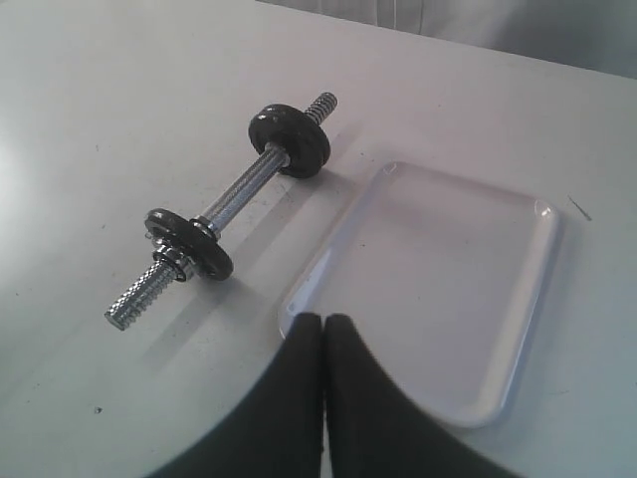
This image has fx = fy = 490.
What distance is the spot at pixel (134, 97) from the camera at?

701 millimeters, roughly.

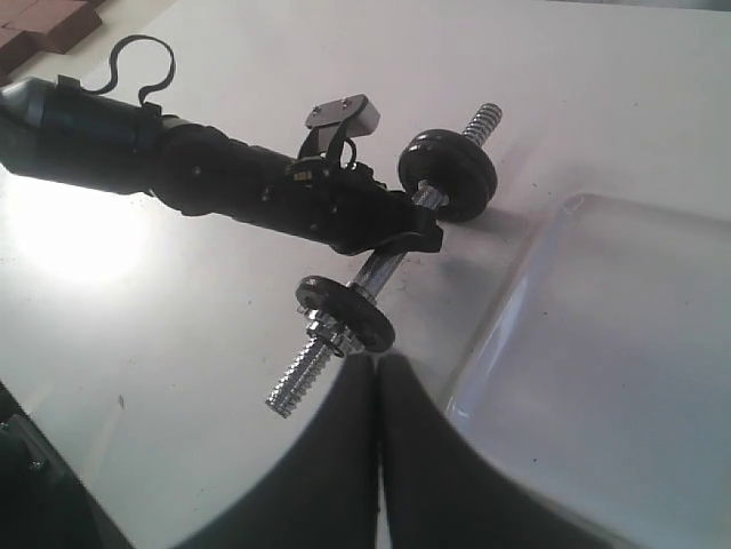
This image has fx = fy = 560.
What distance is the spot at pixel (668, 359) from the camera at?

402 millimeters, roughly.

